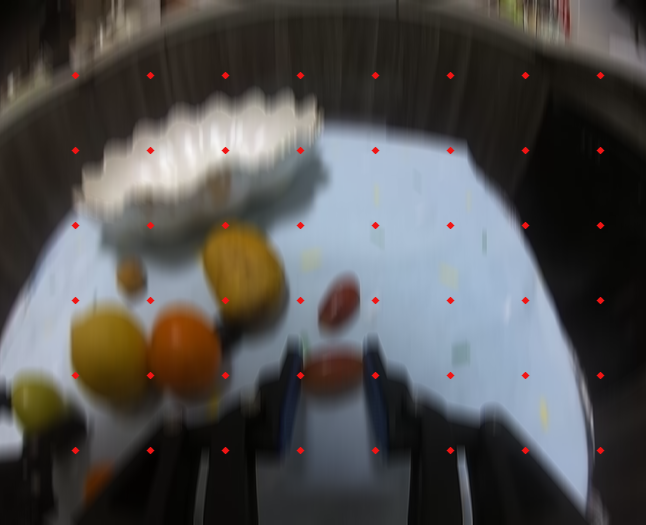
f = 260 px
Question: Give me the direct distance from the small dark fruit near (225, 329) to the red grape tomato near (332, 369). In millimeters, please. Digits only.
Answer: 69

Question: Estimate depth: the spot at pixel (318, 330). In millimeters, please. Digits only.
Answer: 149

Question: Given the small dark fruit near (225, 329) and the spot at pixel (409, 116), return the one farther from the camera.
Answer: spot at pixel (409, 116)

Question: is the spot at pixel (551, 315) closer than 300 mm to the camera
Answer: Yes

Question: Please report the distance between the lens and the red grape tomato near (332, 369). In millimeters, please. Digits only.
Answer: 106

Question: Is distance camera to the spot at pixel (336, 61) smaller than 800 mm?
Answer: Yes

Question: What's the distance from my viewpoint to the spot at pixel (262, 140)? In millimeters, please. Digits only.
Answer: 316

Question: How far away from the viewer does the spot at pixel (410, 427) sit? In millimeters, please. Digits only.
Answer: 62

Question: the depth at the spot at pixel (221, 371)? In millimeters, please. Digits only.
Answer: 131

